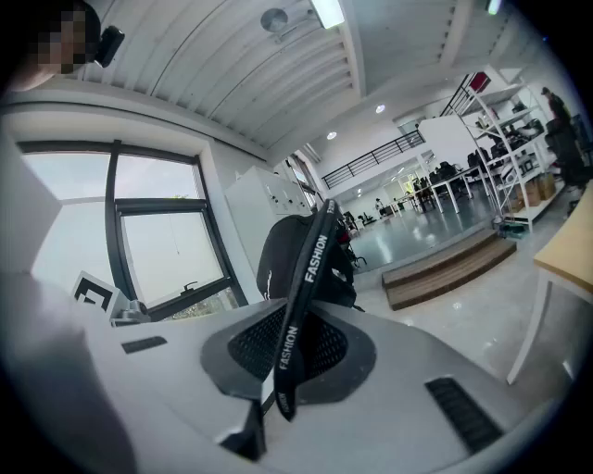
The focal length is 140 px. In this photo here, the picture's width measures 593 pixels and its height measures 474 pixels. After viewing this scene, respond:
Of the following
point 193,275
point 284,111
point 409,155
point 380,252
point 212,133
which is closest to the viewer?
point 193,275

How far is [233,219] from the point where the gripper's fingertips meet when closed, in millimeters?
1265

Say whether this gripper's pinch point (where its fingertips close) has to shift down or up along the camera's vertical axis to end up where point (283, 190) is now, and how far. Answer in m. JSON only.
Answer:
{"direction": "up", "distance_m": 0.480}

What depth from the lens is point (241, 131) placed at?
1.722 metres

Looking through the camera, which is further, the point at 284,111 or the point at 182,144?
the point at 284,111

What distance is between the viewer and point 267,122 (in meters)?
1.746

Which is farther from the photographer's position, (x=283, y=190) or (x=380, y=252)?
(x=380, y=252)

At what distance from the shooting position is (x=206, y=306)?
105.3 centimetres

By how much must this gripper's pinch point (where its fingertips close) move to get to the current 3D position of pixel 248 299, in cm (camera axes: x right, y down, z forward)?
(-45.1, 61.5, 117.6)

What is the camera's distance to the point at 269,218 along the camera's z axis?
1044 millimetres

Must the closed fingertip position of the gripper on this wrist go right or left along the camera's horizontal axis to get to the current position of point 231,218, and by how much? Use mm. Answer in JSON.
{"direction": "left", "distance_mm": 583}

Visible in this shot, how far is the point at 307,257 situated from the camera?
77 mm

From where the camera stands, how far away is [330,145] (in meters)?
6.902

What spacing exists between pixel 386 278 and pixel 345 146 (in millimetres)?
7367

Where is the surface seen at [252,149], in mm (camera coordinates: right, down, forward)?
(-670, -1324, 1985)

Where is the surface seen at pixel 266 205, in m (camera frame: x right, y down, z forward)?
(-0.215, -0.210, 1.040)

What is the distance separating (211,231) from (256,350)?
1488 mm

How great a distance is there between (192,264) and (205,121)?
5.293 feet

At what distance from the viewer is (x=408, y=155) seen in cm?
528.2

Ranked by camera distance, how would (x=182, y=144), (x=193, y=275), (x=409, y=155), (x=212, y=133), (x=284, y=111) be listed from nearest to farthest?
(x=193, y=275) < (x=182, y=144) < (x=212, y=133) < (x=284, y=111) < (x=409, y=155)

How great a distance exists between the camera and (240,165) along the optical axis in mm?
1692

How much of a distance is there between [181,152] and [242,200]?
114.2 centimetres

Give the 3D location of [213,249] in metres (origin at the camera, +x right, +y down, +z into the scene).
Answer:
(-0.821, 0.171, 1.298)

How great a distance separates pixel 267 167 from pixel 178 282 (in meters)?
2.205

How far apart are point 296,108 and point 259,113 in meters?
0.547

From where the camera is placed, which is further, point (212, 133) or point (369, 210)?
point (369, 210)

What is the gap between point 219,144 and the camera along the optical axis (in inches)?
57.49
